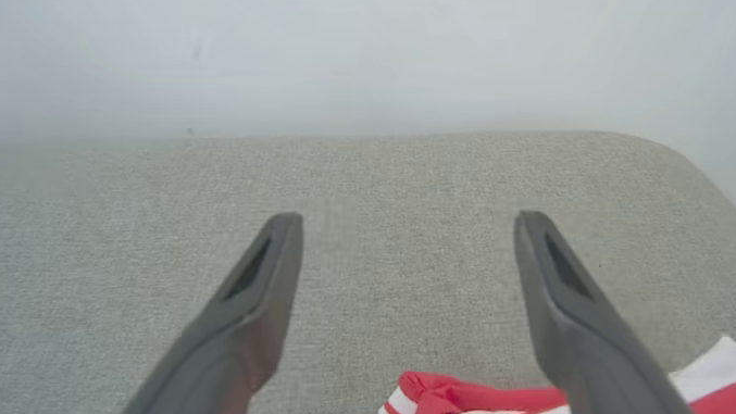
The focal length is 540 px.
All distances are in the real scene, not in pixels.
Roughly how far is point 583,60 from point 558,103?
2.12 inches

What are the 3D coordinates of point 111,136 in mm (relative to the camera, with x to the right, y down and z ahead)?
(-262, -74, 573)

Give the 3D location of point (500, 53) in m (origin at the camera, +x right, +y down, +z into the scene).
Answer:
(0.128, -0.148, 0.498)

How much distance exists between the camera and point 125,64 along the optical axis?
513 millimetres

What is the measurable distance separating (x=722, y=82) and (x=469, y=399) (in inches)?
19.25

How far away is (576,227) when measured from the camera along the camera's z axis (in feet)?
1.113

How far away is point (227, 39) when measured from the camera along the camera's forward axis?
1.622 feet

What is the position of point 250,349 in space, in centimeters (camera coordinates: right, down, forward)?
(-1.7, 2.1, 8.3)

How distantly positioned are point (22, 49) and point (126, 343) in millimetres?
368

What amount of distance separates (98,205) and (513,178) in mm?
270

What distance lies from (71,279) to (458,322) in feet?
0.676

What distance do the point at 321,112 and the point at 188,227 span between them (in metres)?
0.253

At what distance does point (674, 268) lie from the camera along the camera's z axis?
31.8cm

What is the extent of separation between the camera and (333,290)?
296 millimetres

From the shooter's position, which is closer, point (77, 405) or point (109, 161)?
point (77, 405)

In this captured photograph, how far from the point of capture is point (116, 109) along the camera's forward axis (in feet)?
1.803

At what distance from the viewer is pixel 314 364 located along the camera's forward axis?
26.6 cm

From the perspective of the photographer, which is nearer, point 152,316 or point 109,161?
point 152,316

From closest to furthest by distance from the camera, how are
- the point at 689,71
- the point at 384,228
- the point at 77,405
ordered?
the point at 77,405
the point at 384,228
the point at 689,71

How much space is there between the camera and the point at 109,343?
0.273m

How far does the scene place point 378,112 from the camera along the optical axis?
55.0cm

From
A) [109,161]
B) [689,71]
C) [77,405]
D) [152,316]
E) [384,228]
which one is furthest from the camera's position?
[689,71]

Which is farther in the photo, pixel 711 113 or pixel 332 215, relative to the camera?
pixel 711 113
